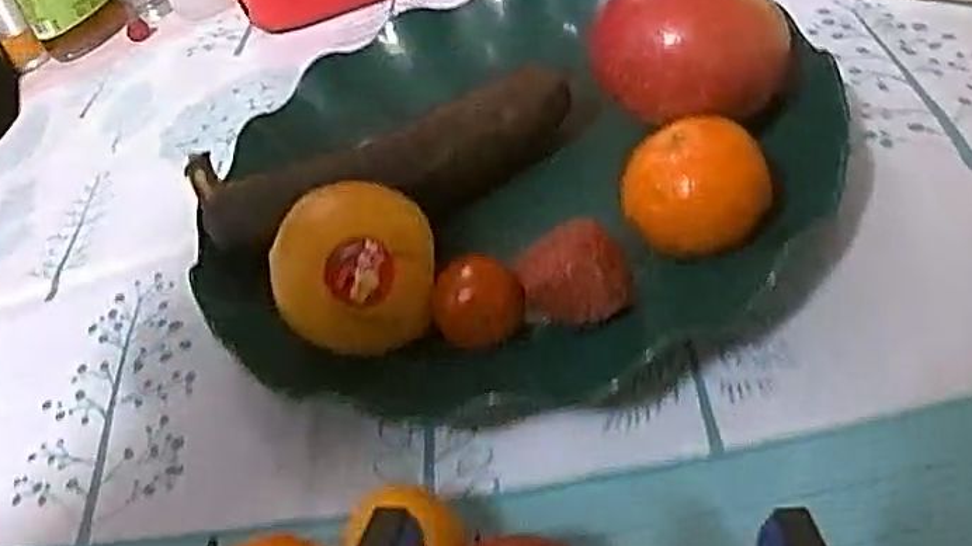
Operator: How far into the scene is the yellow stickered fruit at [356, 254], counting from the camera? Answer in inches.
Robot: 9.4 in.
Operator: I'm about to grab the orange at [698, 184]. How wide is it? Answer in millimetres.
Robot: 45 mm.
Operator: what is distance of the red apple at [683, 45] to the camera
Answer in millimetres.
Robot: 265 mm.
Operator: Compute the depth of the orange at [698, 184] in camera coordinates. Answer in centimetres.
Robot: 24.8 cm.
